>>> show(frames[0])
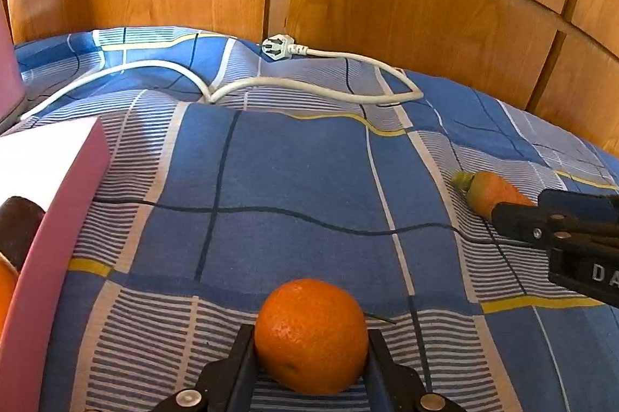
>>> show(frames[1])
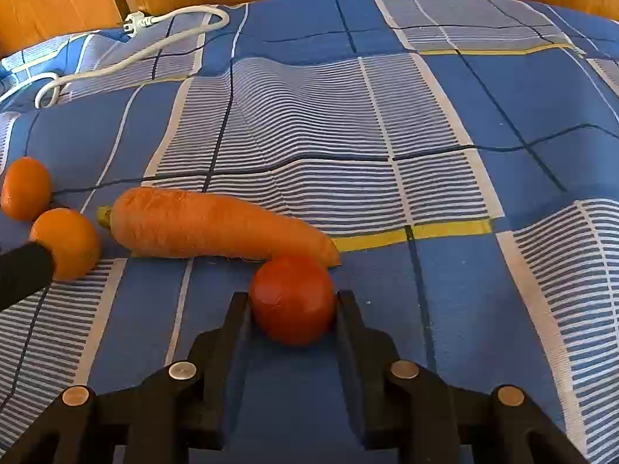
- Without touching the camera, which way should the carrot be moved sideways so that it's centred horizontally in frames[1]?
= right
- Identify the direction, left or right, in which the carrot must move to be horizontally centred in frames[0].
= left
